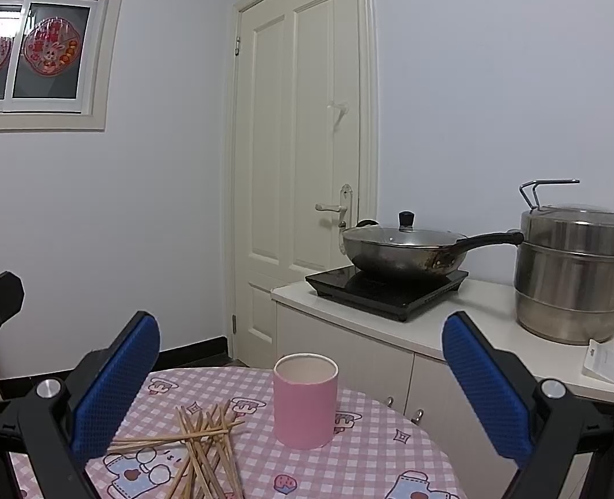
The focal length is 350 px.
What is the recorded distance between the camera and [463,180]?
96.5cm

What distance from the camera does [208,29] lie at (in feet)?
5.487

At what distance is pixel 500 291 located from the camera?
84.8cm

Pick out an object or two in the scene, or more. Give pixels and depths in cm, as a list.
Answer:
- wok (402, 248): 72.6 cm
- steel steamer pot (577, 275): 48.5 cm
- white counter (494, 313): 70.3 cm
- pink cup (305, 401): 39.7 cm

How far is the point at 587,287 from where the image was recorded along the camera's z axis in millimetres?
471

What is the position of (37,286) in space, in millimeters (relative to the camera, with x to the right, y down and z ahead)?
(-1239, 208, 1292)

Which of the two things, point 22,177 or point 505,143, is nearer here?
point 505,143

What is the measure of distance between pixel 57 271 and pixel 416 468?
163.4 centimetres

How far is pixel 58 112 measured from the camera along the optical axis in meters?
1.304

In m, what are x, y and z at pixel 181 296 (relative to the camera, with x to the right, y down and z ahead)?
(-0.679, 0.265, 1.841)

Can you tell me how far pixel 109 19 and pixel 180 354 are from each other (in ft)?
6.030

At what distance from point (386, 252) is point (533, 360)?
38.3 cm

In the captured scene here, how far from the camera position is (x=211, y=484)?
1.107 feet

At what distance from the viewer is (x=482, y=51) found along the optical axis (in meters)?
0.842

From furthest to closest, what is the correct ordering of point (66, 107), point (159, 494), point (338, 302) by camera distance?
point (66, 107) → point (338, 302) → point (159, 494)

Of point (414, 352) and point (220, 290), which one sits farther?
point (220, 290)

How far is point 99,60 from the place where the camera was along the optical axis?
4.321ft

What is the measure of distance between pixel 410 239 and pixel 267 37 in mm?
1298
